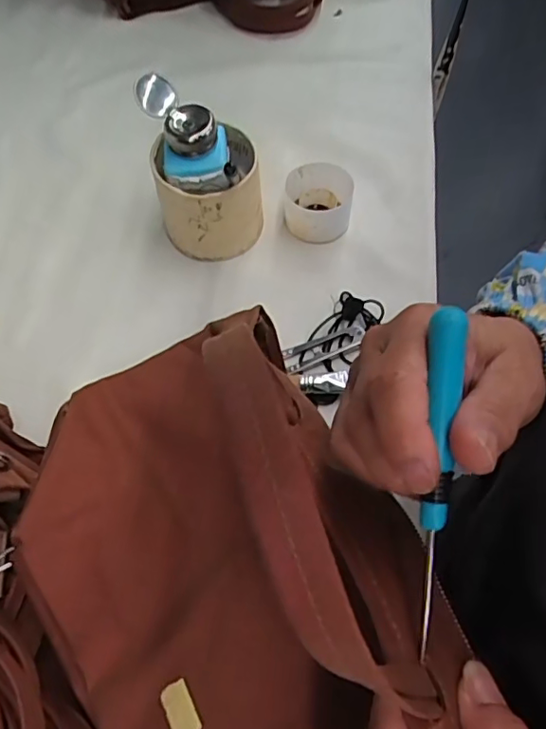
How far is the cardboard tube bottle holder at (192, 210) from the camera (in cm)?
47.5
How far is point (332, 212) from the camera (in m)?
0.48
